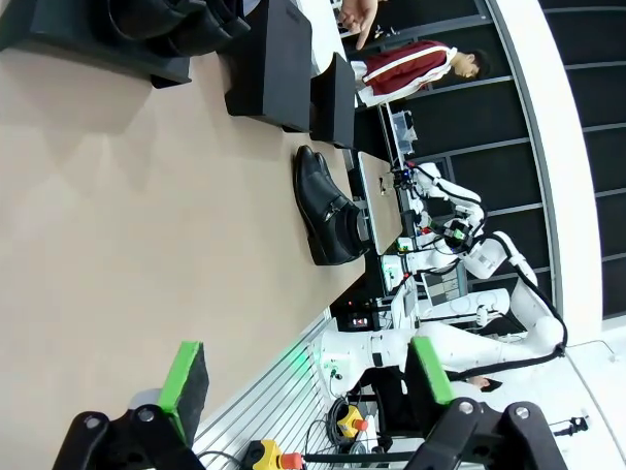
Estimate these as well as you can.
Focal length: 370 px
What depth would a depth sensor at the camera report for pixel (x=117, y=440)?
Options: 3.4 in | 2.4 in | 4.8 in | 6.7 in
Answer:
3.4 in
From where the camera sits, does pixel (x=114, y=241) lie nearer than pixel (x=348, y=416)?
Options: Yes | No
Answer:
Yes
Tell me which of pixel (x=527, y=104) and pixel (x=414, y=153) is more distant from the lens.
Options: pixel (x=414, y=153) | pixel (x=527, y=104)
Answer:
pixel (x=414, y=153)
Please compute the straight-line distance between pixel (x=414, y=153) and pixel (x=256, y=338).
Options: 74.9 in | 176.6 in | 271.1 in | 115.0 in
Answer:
176.6 in
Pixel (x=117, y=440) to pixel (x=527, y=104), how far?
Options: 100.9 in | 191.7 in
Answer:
191.7 in
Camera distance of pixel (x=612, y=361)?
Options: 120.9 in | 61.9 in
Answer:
120.9 in
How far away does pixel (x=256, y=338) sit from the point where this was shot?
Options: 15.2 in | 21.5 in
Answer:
21.5 in
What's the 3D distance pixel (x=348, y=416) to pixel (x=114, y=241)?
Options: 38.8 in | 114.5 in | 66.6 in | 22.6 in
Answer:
38.8 in
